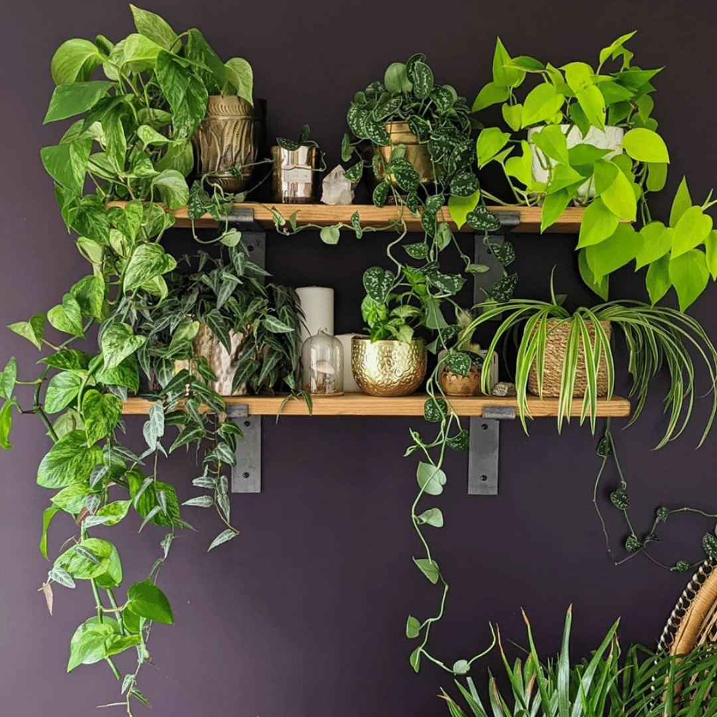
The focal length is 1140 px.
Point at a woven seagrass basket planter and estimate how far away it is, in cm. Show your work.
Location: (559, 360)
Opposite edges: (544, 396), (601, 321)
Size in the image = sqrt((601 - 544)**2 + (396 - 321)**2) = 94 px
True size ~ 17.1 cm
Distance from the camera = focal length * true size / size in the image = 1140 * 17.1 / 94 = 207.4 cm
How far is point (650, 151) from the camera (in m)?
1.954
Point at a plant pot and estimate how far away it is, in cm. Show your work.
Location: (230, 141)
Opposite edges: (222, 188), (238, 96)
Size in the image = sqrt((238 - 222)**2 + (188 - 96)**2) = 93 px
True size ~ 16.7 cm
Distance from the camera = focal length * true size / size in the image = 1140 * 16.7 / 93 = 204.7 cm
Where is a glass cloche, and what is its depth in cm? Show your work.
Location: (322, 365)
Opposite edges: (320, 329), (324, 395)
Size in the image = sqrt((324 - 320)**2 + (395 - 329)**2) = 66 px
True size ~ 12.2 cm
Distance from the camera = focal length * true size / size in the image = 1140 * 12.2 / 66 = 210.7 cm
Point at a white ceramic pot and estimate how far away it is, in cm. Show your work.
Location: (572, 141)
Opposite edges: (532, 162), (621, 138)
Size in the image = sqrt((621 - 532)**2 + (162 - 138)**2) = 92 px
True size ~ 16.5 cm
Distance from the camera = focal length * true size / size in the image = 1140 * 16.5 / 92 = 204.5 cm
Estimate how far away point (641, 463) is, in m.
2.257
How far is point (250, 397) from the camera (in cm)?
203.9
